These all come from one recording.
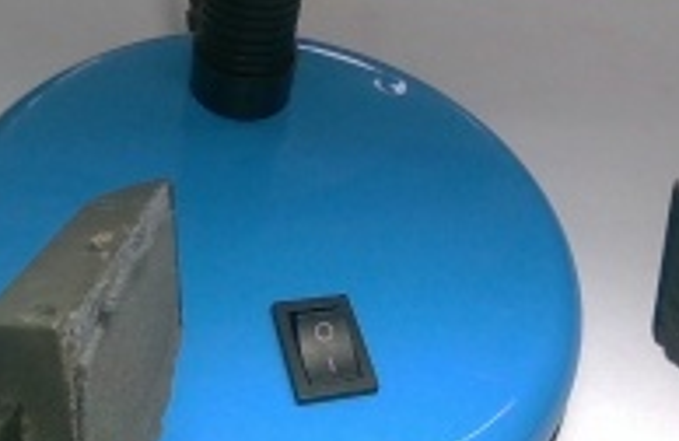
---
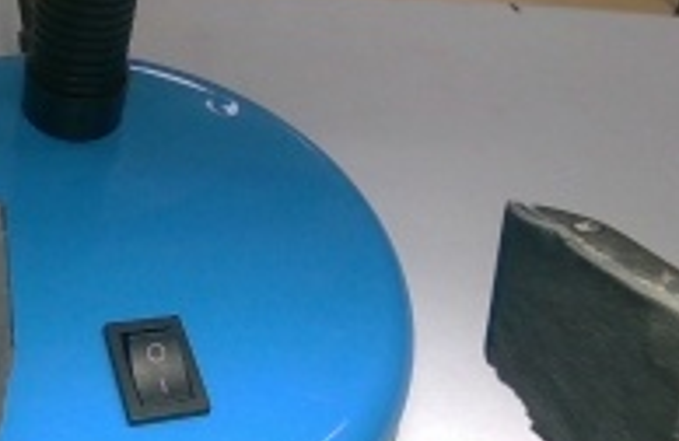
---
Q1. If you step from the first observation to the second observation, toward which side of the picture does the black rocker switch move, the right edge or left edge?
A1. left edge

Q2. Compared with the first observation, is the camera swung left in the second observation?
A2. no

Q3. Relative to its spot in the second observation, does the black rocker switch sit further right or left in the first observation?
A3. right

